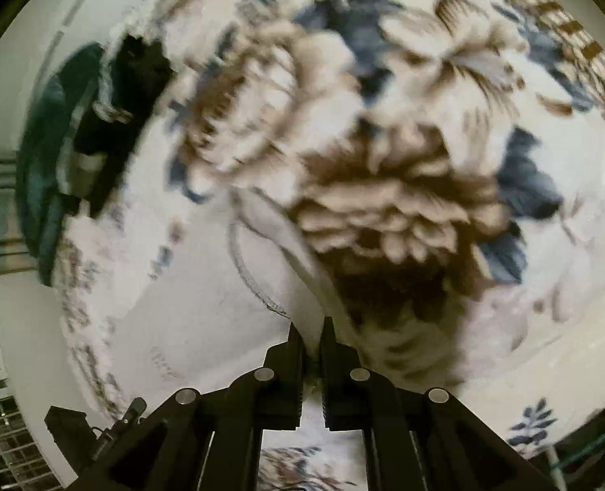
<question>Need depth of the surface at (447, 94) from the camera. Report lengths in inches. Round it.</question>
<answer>5 inches</answer>
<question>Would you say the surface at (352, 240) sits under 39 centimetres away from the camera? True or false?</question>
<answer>true</answer>
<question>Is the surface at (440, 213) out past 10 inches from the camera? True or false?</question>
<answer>false</answer>
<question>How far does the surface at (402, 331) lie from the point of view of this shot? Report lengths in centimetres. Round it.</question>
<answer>15 centimetres</answer>
